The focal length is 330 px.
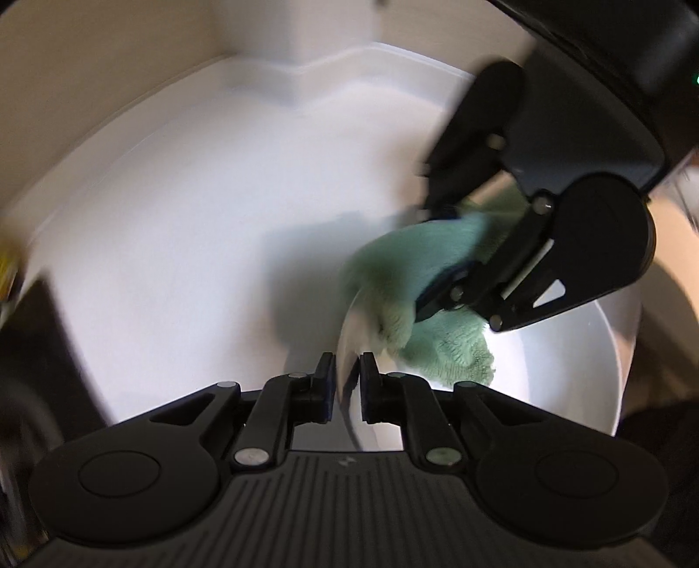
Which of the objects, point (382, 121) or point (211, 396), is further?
point (382, 121)

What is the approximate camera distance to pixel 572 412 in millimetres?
167

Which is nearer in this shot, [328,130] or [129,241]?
[129,241]

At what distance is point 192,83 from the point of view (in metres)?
0.350

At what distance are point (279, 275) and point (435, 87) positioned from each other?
1.144ft

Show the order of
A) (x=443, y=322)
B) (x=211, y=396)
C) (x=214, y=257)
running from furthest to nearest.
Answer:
1. (x=214, y=257)
2. (x=443, y=322)
3. (x=211, y=396)

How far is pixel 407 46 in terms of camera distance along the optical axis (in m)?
0.360

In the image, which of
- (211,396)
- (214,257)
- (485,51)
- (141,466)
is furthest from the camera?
(485,51)

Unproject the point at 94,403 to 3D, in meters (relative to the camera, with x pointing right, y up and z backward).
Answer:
(-0.194, -0.084, -0.171)

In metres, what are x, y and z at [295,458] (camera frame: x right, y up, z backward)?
(-0.013, -0.035, -0.060)

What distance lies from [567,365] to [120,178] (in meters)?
0.473

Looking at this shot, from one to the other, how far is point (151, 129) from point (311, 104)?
22.9 centimetres

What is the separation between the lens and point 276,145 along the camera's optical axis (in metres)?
0.313

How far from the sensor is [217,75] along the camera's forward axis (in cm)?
37.0

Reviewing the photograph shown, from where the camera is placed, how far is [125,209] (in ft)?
0.878

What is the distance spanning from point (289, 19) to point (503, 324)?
16.46 inches

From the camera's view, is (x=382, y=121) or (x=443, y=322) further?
(x=382, y=121)

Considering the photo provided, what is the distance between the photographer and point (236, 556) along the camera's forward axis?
1.33 inches

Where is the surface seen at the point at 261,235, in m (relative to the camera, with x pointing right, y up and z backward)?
(-0.076, 0.044, -0.252)

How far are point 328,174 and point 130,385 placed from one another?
246 mm

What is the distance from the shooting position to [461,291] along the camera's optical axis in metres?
0.162

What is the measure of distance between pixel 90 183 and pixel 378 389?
431mm

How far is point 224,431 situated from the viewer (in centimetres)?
7.5
